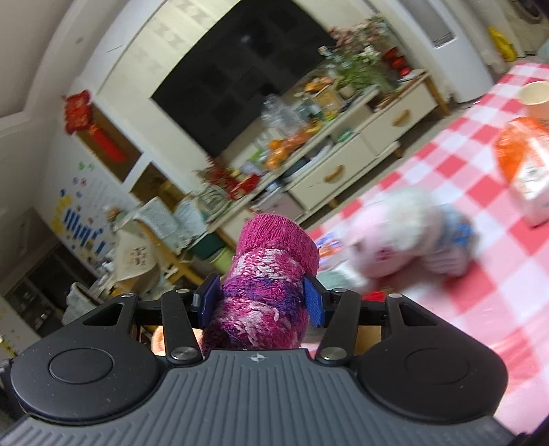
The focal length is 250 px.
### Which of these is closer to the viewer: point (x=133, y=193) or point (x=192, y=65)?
point (x=192, y=65)

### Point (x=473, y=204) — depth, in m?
0.24

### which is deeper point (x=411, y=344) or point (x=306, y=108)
point (x=306, y=108)

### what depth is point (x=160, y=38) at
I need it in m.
1.36

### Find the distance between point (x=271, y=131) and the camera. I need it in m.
1.57

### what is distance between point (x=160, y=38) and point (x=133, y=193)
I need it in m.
1.27

